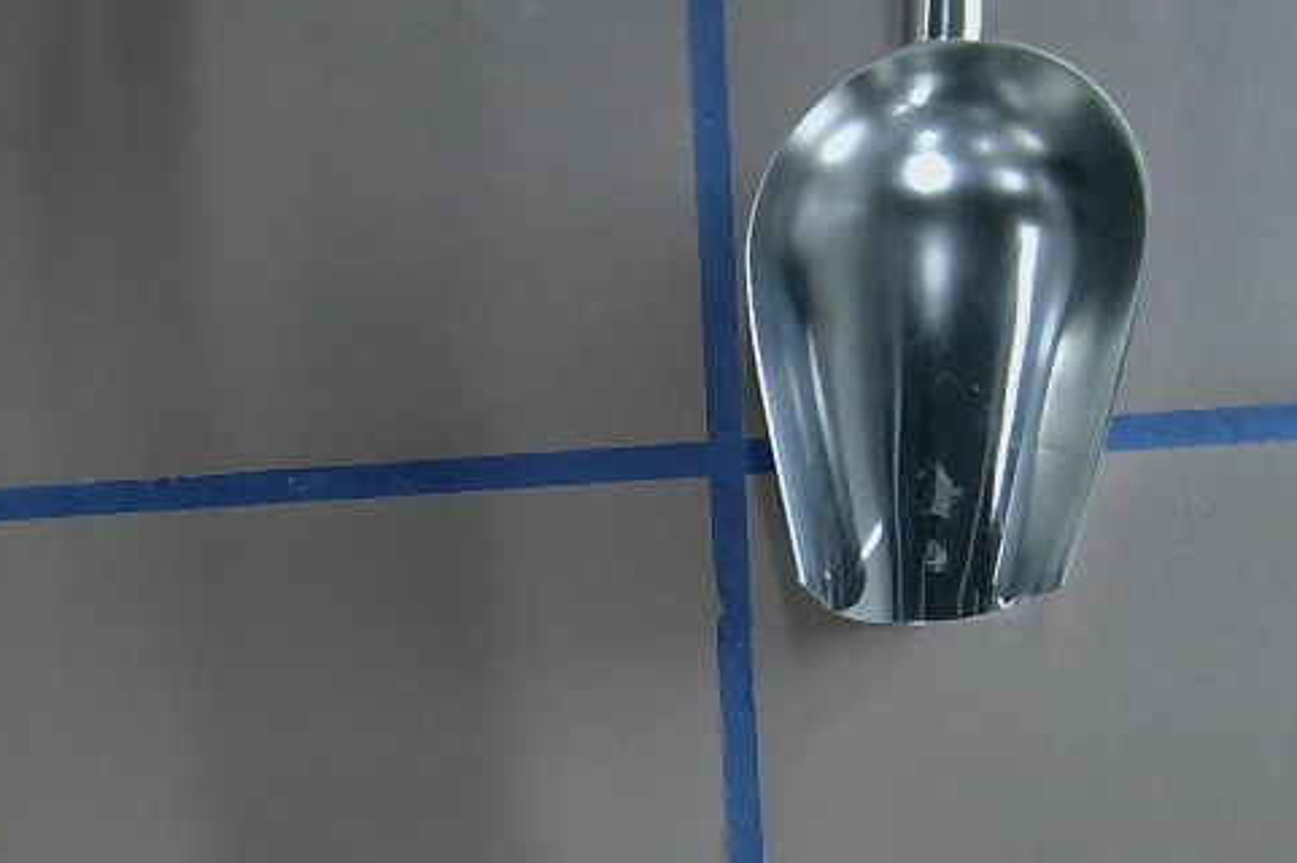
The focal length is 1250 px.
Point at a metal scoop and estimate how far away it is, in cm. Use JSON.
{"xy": [947, 230], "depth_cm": 31.4}
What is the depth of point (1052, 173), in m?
0.306
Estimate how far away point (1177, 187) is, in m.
0.341
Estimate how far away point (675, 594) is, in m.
0.358
